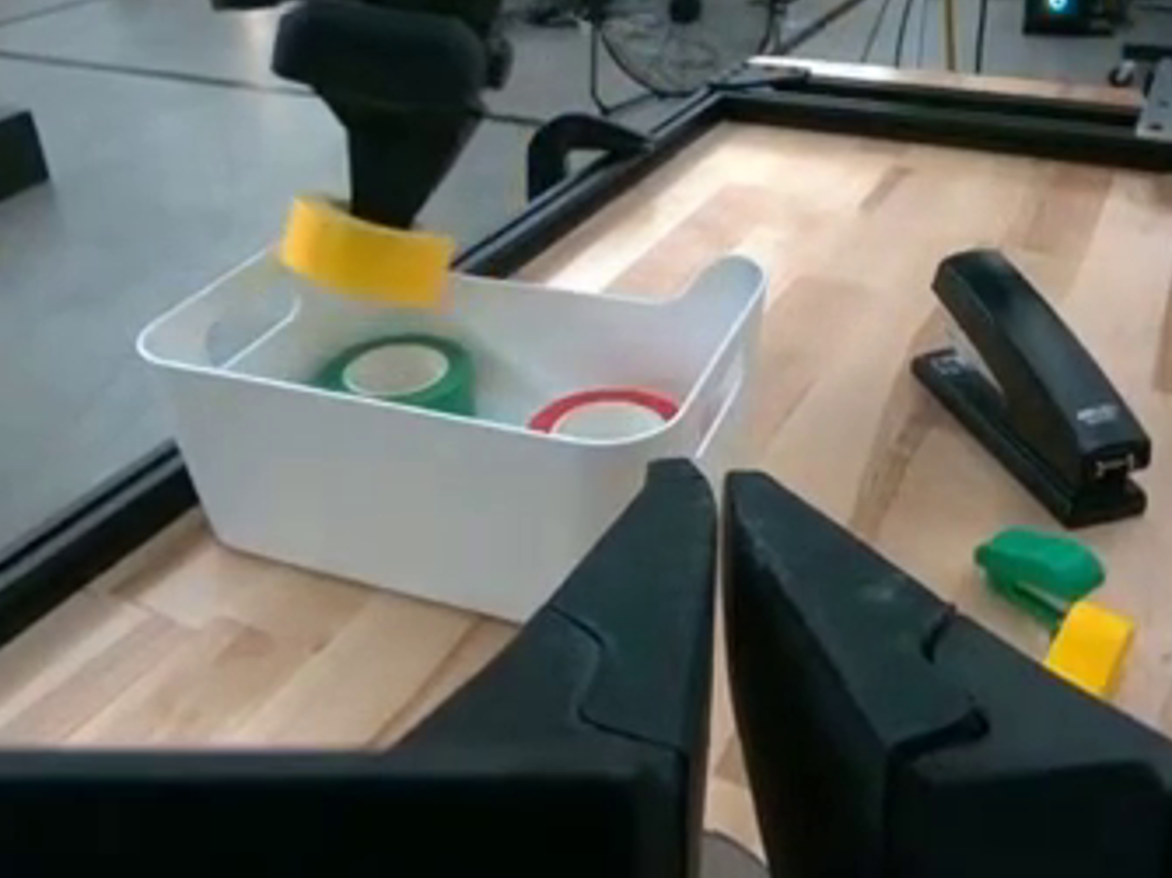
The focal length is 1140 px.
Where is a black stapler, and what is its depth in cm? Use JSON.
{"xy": [1026, 390], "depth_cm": 42.2}
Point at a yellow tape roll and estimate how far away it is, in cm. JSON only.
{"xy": [379, 260], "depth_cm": 42.5}
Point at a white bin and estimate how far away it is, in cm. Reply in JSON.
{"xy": [442, 505], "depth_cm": 35.0}
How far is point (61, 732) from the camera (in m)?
0.334
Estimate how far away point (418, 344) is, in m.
0.476
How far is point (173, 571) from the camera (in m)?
0.400
